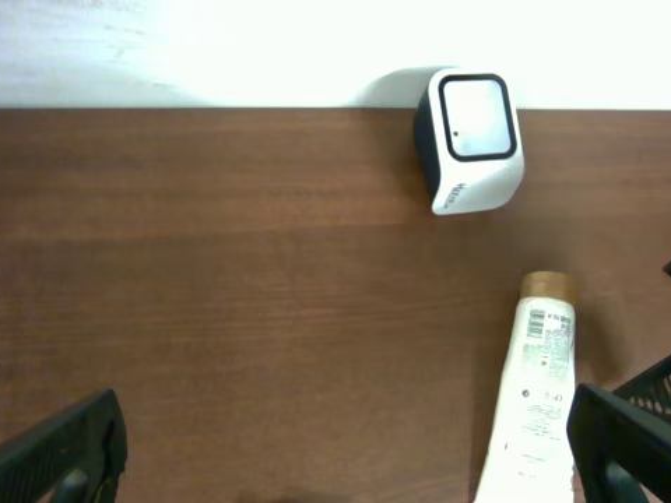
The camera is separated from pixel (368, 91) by 50.7 centimeters.
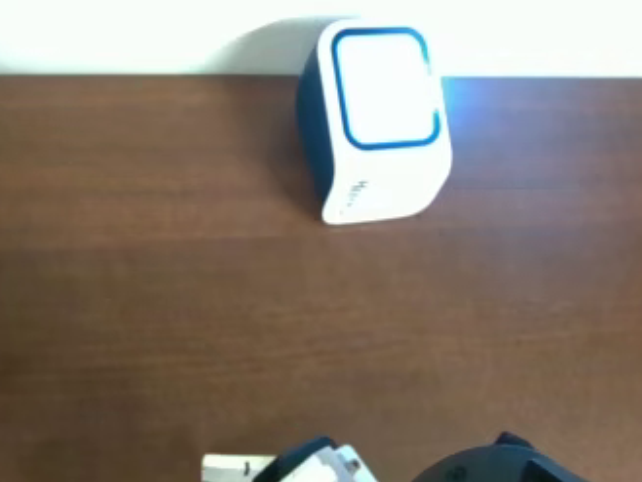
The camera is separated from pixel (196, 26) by 48.0 centimeters.
